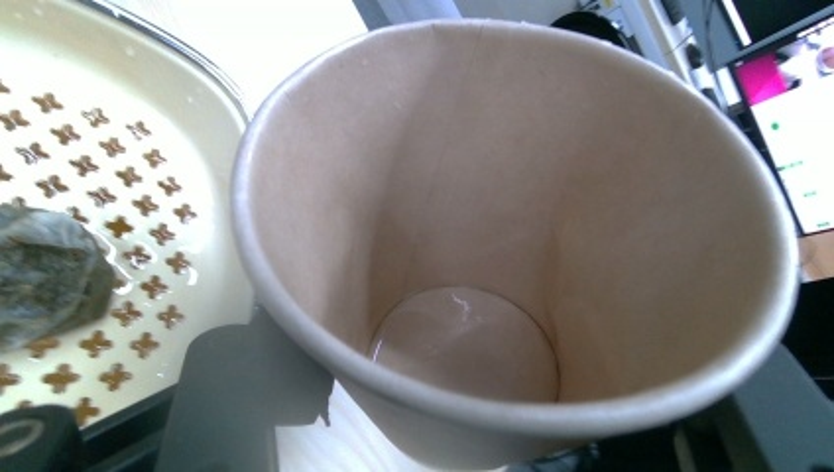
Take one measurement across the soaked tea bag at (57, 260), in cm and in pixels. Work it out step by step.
Physical size ~ 3.3 cm
Endpoints: (57, 213), (57, 333)
Apparent size = 333 - 213 = 120 px
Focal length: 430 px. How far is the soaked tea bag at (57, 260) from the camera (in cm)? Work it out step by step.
Depth = focal length * physical size / apparent size = 430 * 3.3 / 120 = 11.8 cm
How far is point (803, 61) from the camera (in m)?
1.137
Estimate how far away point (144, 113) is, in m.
0.151
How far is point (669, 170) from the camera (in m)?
0.080
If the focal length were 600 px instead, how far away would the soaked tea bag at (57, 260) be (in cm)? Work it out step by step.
Depth = focal length * physical size / apparent size = 600 * 3.3 / 120 = 16.5 cm
